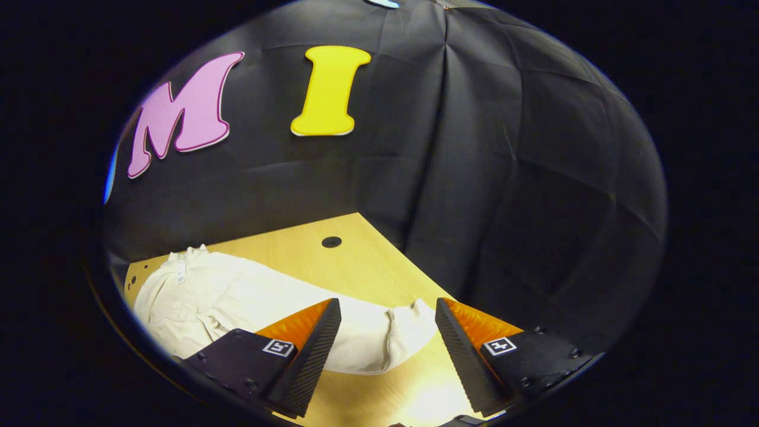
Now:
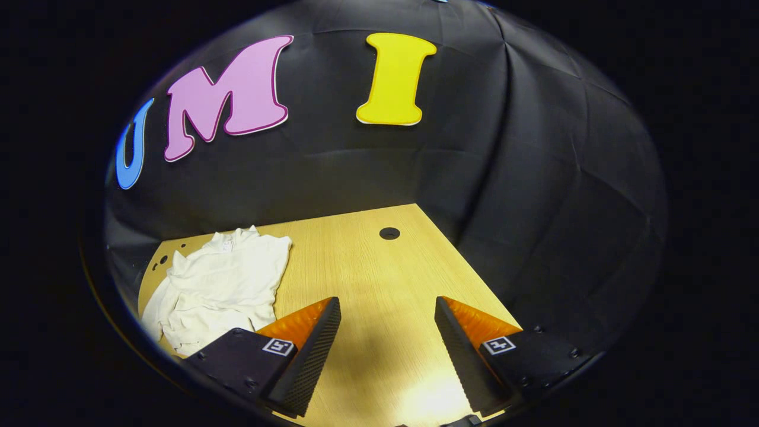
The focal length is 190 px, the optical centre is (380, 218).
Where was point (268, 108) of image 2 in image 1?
[212, 125]
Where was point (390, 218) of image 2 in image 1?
[333, 228]
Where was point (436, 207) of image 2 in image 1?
[378, 215]
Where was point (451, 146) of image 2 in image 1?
[386, 152]
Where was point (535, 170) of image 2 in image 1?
[474, 166]
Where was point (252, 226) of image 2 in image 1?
[202, 245]
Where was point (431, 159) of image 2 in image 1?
[368, 167]
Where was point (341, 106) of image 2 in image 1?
[279, 119]
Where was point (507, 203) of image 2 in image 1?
[448, 201]
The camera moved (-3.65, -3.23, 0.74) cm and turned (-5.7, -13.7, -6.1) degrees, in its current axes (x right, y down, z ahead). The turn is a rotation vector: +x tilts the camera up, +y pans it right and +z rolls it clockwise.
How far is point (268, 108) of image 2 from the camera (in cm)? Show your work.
In image 1: (212, 125)
Lens distortion: too large to triangulate
Depth by eye: about 28.8 cm
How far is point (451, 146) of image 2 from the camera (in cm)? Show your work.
In image 1: (386, 152)
Lens distortion: too large to triangulate
Depth by eye: about 50.4 cm
